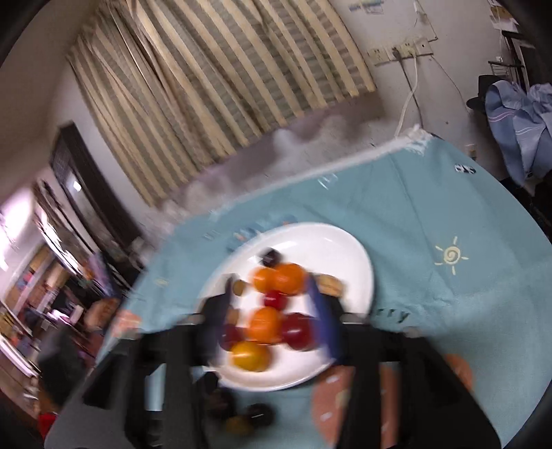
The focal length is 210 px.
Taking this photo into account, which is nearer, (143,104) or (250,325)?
(250,325)

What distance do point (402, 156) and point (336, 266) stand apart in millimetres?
288

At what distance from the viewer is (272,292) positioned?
260mm

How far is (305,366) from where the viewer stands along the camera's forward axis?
17.8 cm

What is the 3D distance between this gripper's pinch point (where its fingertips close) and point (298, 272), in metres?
0.14

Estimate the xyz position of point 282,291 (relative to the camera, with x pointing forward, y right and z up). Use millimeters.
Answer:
(259, 12, -83)

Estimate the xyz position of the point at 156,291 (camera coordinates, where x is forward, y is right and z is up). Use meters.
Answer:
(0.473, -0.304, -0.170)

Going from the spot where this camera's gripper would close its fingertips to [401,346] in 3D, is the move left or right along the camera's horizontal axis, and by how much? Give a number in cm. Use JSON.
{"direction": "right", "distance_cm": 4.5}

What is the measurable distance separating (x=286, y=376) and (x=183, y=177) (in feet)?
3.83

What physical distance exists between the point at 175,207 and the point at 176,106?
0.72 metres

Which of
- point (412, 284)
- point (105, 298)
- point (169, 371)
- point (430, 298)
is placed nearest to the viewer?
point (169, 371)

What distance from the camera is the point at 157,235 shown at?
1148 millimetres

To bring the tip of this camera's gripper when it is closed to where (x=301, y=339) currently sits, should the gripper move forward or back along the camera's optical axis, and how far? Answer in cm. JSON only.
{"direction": "forward", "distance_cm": 5.7}

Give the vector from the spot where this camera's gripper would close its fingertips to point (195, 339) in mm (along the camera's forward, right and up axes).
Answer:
(-62, -30, -6)

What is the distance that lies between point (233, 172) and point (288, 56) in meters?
0.66

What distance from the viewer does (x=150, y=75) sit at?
0.69 metres

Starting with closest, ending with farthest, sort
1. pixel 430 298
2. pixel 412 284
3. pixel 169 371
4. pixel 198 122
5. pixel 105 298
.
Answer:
pixel 169 371 → pixel 430 298 → pixel 412 284 → pixel 198 122 → pixel 105 298

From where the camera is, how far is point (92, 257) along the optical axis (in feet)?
4.88

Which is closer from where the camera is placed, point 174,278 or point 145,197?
point 174,278

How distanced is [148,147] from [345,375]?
131.8cm

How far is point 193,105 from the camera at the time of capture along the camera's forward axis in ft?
2.45

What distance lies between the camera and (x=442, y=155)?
28.8 cm

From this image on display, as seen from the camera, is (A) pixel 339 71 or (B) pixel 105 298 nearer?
(A) pixel 339 71

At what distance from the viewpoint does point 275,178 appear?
108.2cm

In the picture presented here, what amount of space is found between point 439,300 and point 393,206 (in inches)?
6.84

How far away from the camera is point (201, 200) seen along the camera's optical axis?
124.1cm

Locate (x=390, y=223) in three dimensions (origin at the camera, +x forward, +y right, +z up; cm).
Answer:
(27.2, 16.8, 0.2)
